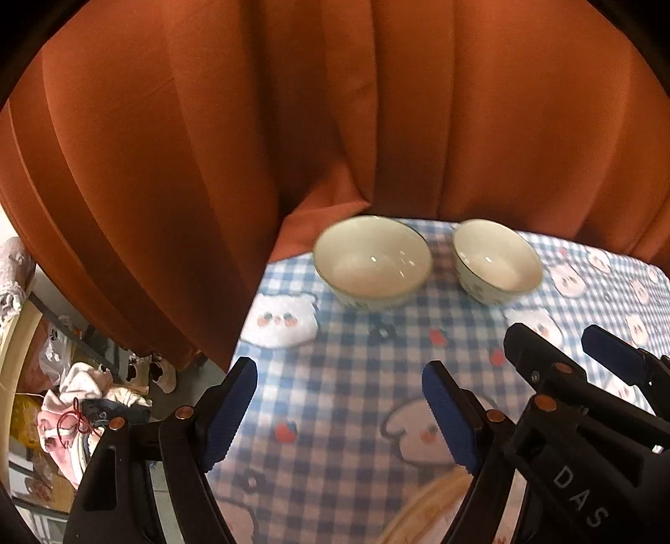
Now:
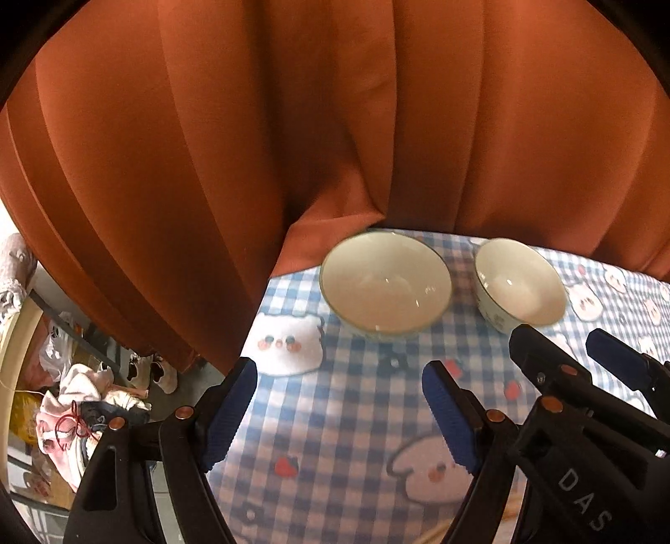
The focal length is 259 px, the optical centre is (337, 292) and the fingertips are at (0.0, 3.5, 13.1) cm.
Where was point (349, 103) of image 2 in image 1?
[337, 104]
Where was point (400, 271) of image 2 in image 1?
[386, 250]
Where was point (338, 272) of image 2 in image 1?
[329, 252]
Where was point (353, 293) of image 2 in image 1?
[344, 269]
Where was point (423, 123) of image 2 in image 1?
[403, 119]
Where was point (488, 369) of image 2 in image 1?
[472, 338]
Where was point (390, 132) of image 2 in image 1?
[373, 128]
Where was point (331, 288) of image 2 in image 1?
[324, 266]
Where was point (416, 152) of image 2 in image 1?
[397, 146]
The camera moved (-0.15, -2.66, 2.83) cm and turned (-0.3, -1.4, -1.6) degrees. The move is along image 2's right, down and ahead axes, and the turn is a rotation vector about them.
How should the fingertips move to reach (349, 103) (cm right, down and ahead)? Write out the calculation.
In image 1: (337, 104)
Lens distortion: too large to triangulate
Estimated depth ≈ 20.0 cm
Right of the camera ≈ 1.1 cm
Down from the camera ≈ -18.2 cm
Offset = (right, down, depth) - fingertips = (1.1, -18.2, 20.0) - (0.0, 3.5, 13.1) = (1.1, -21.7, 6.9) cm
Would closing now pinch that exact spot? no
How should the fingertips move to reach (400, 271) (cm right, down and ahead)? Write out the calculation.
In image 1: (386, 250)
Lens distortion: small
Without the rotation = (386, 250) rotated by (0.3, 1.4, 1.6) degrees = (394, 250)
Shift in y = 250 - 271 = -21 px
Pixels from centre = 250 - 292 = -42 px
Depth = (focal length * move down - pixels from centre * move ahead) / shift = (259 * (-2.66) - (-42) * 2.83) / (-21) = (-688.94 - (-118.86)) / (-21) = -570.08 / (-21) = 27.1 cm
Right of the camera = (x - centre x) * depth / focal length = (400 - 337) * 27.1 / 259 = 6.6 cm
Down from the camera = (y - centre y) * depth / focal length = (271 - 292) * 27.1 / 259 = -2.2 cm
Offset = (right, down, depth) - fingertips = (6.6, -2.2, 27.1) - (0.0, 3.5, 13.1) = (6.6, -5.7, 14.0) cm
Would closing now pinch that exact spot? no
